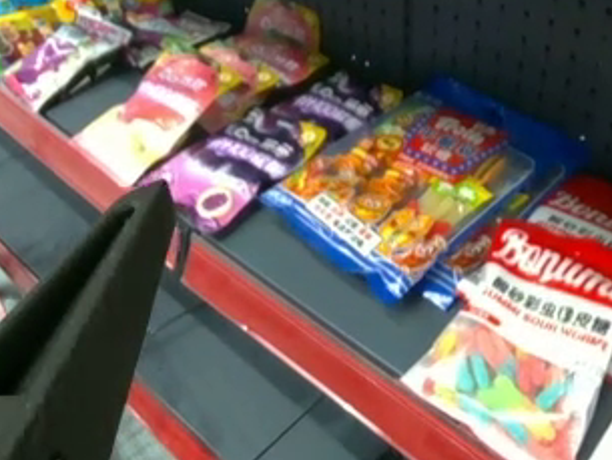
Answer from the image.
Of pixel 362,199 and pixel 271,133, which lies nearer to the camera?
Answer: pixel 362,199
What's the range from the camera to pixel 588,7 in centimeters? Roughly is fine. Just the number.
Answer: 51
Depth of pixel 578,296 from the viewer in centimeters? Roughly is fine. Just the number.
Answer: 43
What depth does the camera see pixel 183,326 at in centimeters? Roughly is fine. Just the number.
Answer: 100
